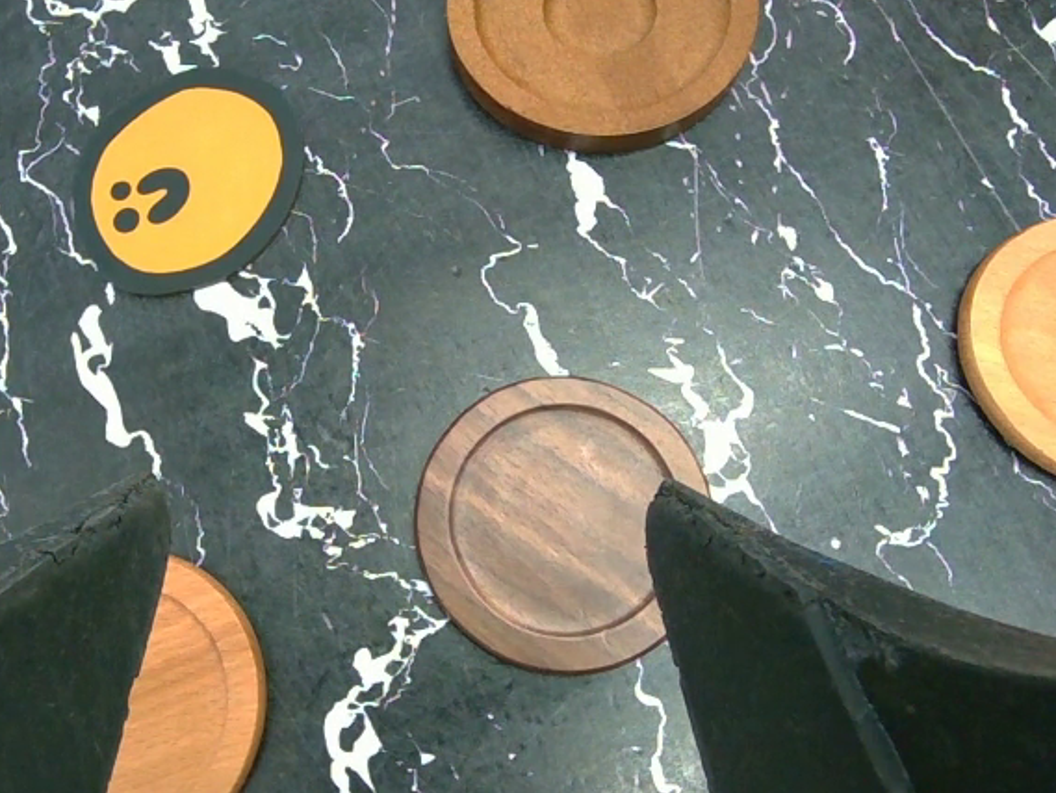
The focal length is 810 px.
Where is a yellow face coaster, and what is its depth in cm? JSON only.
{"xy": [188, 179], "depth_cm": 28.6}
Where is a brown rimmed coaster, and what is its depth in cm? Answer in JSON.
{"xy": [550, 465], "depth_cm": 24.7}
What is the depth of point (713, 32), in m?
0.278
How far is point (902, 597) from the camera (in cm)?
9.1
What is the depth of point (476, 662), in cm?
24.0
